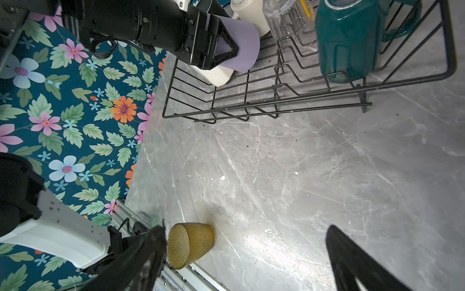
If the black dish rack located at (275, 89) were picked up and set down at the green mug located at (349, 22), it would have traveled across the image to the right.
If the green mug located at (349, 22) were picked up and set down at the tall white mug located at (252, 16), it would have traveled across the image to the left.
The green mug located at (349, 22) is the target; the vertical direction the black dish rack located at (275, 89) needs to travel in the image is up.
Pushing the tall white mug located at (252, 16) to the green mug located at (349, 22) moves it, in depth from the camera, closer
Judged by distance to the camera, the black dish rack located at (275, 89) versus the green mug located at (349, 22) is farther.
For the black dish rack located at (275, 89) versus the tall white mug located at (252, 16) in the camera frame, the vertical direction is down.
